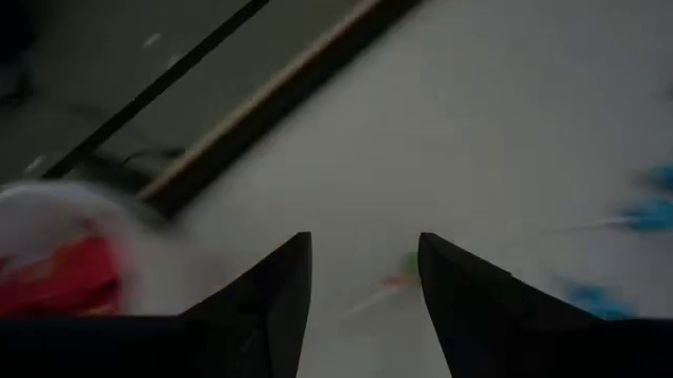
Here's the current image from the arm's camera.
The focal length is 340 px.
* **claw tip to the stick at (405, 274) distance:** 0.15 metres
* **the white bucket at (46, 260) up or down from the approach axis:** down
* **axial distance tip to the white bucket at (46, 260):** 0.07 metres
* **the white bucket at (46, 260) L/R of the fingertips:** left
